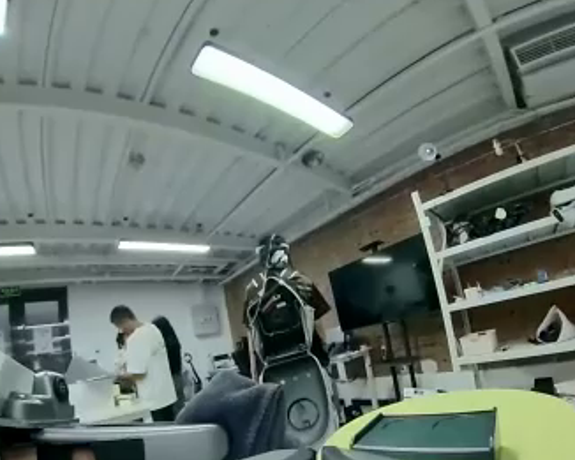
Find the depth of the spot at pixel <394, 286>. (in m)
2.44 meters
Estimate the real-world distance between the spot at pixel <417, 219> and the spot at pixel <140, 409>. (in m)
3.16 meters
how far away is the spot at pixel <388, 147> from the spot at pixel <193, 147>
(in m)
2.16 meters
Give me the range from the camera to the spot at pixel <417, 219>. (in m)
2.88 meters
